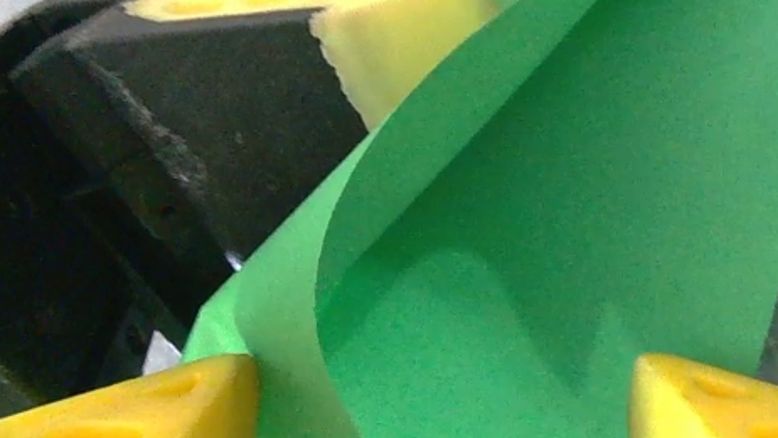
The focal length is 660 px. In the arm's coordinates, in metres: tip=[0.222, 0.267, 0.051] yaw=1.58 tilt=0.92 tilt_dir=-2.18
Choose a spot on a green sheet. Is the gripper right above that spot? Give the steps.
Green sheet: at (573, 206)
Where the gripper would land: (585, 339)
Offset right in the image ≈ -0.002 m
Offset up in the image ≈ 0.023 m
Image right, in the arm's axes = (cos(yaw), sin(yaw)) = (cos(1.58), sin(1.58)) = (-0.009, 1.000)
Image up, in the arm's axes = (-sin(yaw), cos(yaw)) = (-1.000, -0.009)
Move = offset right × image right + offset up × image up = -0.002 × (-0.009, 1.000) + 0.023 × (-1.000, -0.009) = (-0.023, -0.002) m
New position = tip + move = (0.222, 0.267) + (-0.023, -0.002) = (0.199, 0.265) m
Distance to move = √((-0.023)² + (-0.002)²) = 0.023 m
Lined up (within 0.02 m)? 0.023 ≥ 0.02, so no
